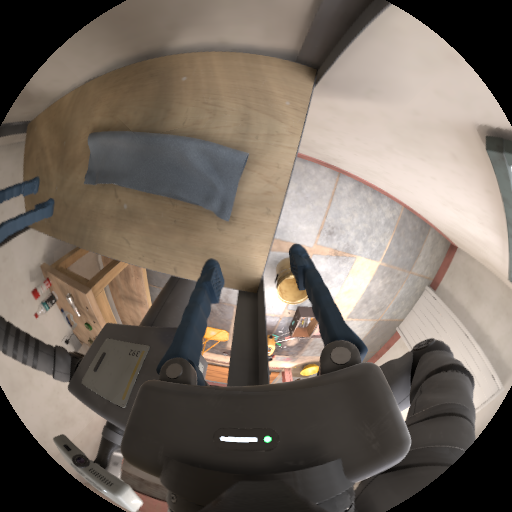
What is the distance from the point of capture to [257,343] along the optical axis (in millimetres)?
212

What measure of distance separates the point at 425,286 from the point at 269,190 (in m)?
2.934

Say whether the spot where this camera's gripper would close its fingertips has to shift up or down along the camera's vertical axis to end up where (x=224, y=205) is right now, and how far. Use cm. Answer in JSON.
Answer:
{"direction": "up", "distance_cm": 7.9}

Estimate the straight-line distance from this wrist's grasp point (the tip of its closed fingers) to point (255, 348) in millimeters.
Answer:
114

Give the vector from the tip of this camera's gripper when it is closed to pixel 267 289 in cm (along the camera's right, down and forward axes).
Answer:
(10.8, 30.1, 140.9)

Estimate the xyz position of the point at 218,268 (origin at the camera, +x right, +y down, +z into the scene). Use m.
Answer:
(-0.037, 0.013, 0.170)

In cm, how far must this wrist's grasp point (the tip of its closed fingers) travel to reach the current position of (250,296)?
13.6

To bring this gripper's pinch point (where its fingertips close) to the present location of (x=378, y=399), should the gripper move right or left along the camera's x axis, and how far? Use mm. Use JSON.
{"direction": "right", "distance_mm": 38}

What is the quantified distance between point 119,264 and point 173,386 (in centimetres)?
118.9

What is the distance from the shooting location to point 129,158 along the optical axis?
189 millimetres

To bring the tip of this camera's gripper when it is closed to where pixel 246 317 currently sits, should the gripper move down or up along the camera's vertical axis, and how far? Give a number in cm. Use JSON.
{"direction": "down", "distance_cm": 8.3}

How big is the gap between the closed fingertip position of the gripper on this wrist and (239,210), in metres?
0.099

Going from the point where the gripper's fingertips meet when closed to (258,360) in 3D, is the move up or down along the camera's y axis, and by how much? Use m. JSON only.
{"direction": "down", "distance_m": 0.120}

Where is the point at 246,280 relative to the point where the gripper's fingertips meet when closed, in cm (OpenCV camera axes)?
(-1.6, 3.1, 11.5)

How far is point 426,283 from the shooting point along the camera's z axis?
1632 mm

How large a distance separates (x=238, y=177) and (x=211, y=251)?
122 mm

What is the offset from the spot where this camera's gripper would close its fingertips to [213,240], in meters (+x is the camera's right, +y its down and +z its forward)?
(-0.064, -0.034, 0.082)

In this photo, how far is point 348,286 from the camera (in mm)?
1586

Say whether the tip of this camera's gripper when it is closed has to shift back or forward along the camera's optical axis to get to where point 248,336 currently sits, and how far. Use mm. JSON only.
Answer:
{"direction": "forward", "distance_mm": 43}

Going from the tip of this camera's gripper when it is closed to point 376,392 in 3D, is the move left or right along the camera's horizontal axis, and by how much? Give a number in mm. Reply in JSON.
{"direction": "right", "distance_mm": 38}
